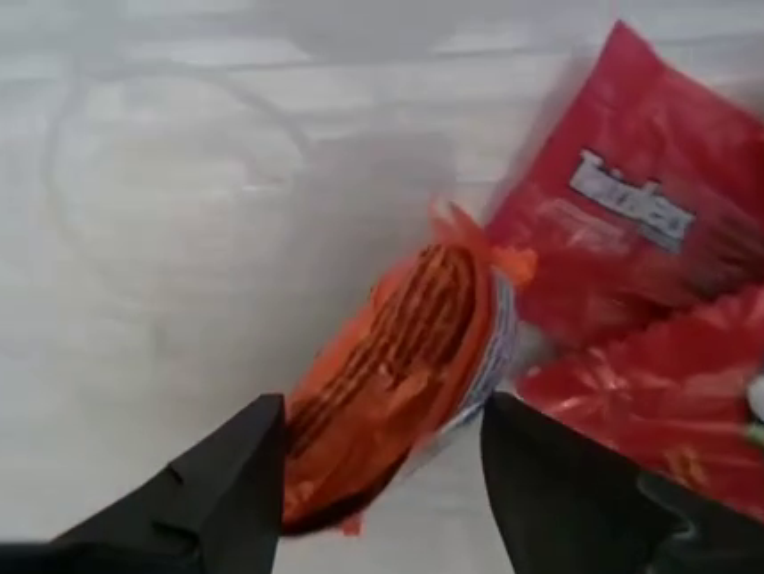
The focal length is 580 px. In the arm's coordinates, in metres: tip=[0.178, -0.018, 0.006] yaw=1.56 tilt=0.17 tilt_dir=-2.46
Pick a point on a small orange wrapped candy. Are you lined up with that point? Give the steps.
Small orange wrapped candy: at (394, 373)
Spot straight below the gripper: (394, 418)
Error right in the image ≈ 0.000 m
Error up in the image ≈ 0.012 m
Image right, in the arm's axes = (cos(yaw), sin(yaw)) = (cos(1.56), sin(1.56)) = (0.011, 1.000)
Image up, in the arm's axes = (-sin(yaw), cos(yaw)) = (-1.000, 0.011)
Move = error right × image right + error up × image up = 0.000 × (0.011, 1.000) + 0.012 × (-1.000, 0.011) = (-0.012, 0.000) m
New position = tip + move = (0.178, -0.018) + (-0.012, 0.000) = (0.166, -0.018) m
Distance to move = √((-0.012)² + 0.000²) = 0.012 m
Lined up (within 0.02 m)? 0.012 < 0.02, so yes
